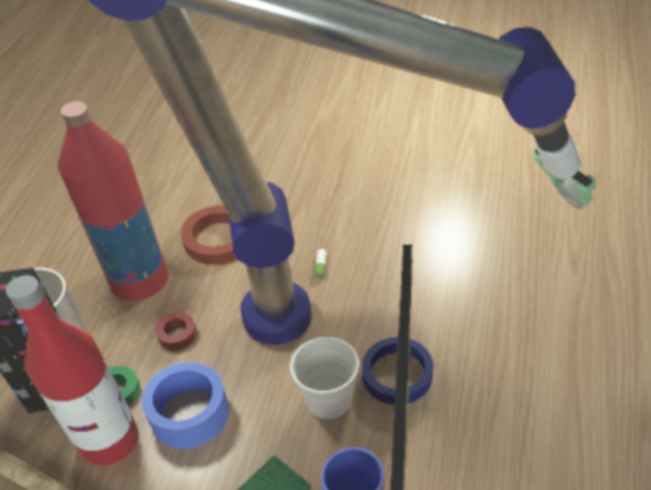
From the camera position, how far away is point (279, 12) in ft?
2.437

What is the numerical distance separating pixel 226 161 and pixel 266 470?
37.1 centimetres

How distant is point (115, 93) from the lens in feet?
5.079

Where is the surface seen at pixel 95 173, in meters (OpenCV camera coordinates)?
(-0.286, -0.088, 1.004)

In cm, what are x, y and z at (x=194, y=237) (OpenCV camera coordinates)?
(-20.7, -1.0, 125.0)

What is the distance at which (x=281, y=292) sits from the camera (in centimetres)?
104.7

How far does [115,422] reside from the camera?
938 millimetres

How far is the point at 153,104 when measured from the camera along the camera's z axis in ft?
4.982

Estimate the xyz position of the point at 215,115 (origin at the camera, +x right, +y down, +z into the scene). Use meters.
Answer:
(-0.114, -0.136, 0.834)

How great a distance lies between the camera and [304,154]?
4.565 ft

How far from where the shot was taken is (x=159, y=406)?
3.340 feet

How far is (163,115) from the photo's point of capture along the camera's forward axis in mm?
1493

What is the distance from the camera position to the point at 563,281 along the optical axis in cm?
114.3
